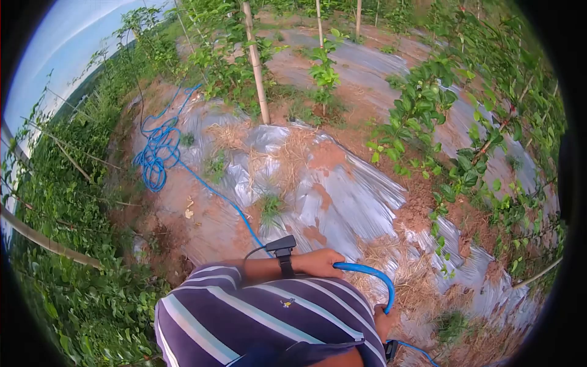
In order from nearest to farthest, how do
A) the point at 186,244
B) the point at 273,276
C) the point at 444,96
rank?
the point at 273,276
the point at 444,96
the point at 186,244

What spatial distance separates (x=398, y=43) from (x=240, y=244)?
3.296m

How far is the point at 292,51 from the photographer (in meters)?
2.207

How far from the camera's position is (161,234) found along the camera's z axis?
5.018 feet

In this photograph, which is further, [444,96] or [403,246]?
[403,246]

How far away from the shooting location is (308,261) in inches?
15.56

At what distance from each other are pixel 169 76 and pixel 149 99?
2.163 feet

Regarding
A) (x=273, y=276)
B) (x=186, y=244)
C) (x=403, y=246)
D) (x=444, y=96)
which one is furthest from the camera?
(x=186, y=244)

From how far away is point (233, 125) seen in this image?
1875 millimetres

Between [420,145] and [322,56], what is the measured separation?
3.710ft

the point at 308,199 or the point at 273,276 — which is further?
the point at 308,199

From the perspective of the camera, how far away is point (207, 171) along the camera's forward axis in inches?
67.03

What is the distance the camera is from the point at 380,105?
66.39 inches

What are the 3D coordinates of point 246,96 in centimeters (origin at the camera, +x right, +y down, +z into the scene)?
(-42.3, -87.5, 188.3)

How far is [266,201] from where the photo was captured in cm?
145.9

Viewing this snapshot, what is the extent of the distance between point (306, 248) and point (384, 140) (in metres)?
0.917

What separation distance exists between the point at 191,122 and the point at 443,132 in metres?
2.799

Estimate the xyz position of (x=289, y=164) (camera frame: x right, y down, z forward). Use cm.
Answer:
(3.1, -10.2, 154.5)

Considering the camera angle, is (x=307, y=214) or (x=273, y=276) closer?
(x=273, y=276)

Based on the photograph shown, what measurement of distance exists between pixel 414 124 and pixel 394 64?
5.756 ft

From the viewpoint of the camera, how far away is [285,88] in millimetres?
1890

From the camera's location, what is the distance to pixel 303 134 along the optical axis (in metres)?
1.578

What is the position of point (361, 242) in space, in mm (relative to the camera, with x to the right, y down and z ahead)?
(527, 462, 1191)
